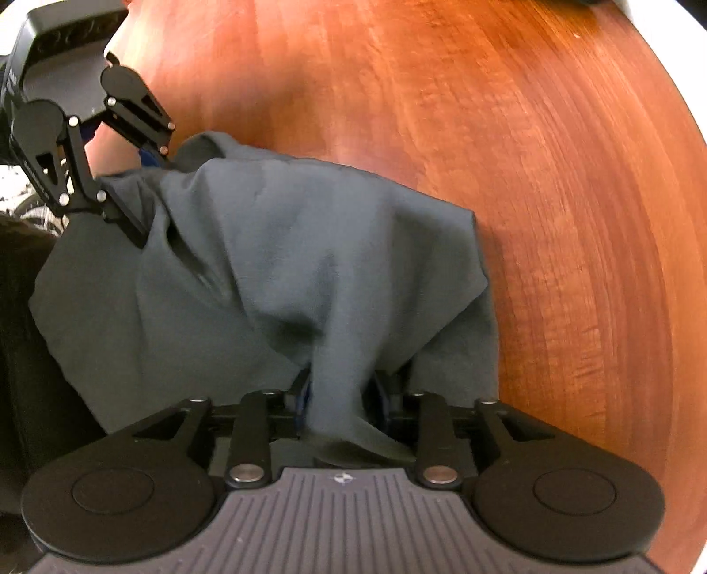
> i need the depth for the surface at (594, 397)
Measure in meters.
About 0.164 m.
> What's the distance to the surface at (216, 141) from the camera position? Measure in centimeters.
I'd estimate 20.7 cm.
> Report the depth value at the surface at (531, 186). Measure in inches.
Estimated at 7.0 in.
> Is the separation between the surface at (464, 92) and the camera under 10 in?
yes
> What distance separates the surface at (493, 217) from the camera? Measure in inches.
Maybe 7.4 in.
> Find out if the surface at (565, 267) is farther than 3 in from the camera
yes
